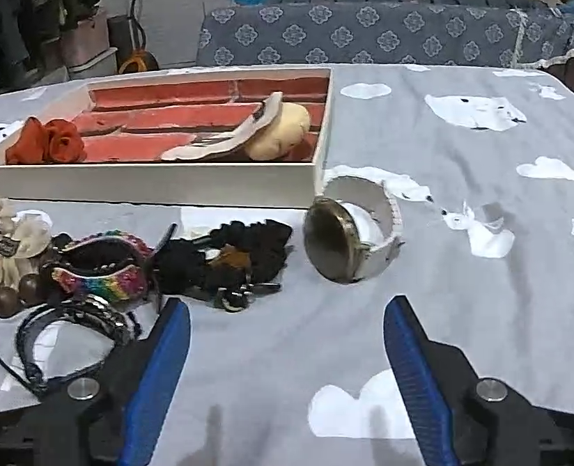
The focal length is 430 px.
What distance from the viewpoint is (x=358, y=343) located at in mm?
196

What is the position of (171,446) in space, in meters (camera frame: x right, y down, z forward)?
(-0.046, 0.088, 0.156)

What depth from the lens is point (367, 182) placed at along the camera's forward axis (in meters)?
0.276

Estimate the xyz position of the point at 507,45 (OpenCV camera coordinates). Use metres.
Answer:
(0.883, -0.727, 1.430)

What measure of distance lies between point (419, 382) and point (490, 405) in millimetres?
19

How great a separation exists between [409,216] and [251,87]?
291mm

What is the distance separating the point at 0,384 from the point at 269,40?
60.56 inches

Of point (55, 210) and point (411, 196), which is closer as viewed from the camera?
point (411, 196)

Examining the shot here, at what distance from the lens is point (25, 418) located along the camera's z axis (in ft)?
0.223

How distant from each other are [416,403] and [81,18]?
2.930 metres

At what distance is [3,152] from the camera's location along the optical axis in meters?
0.372

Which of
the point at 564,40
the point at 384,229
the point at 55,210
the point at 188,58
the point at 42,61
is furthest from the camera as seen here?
the point at 188,58

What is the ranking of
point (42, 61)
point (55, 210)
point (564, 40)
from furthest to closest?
point (42, 61) → point (564, 40) → point (55, 210)

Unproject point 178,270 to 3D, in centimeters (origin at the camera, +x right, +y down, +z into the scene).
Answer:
(-5.6, 2.0, 21.9)

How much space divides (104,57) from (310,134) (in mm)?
3064

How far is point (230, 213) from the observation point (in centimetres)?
29.7

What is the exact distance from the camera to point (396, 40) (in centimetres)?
146.3

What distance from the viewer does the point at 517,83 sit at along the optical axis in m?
0.482

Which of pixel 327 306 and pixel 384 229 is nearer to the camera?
pixel 327 306

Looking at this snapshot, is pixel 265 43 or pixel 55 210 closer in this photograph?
pixel 55 210

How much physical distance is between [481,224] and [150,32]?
3.725 metres

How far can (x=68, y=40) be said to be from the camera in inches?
96.00

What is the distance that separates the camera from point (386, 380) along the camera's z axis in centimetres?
17.7
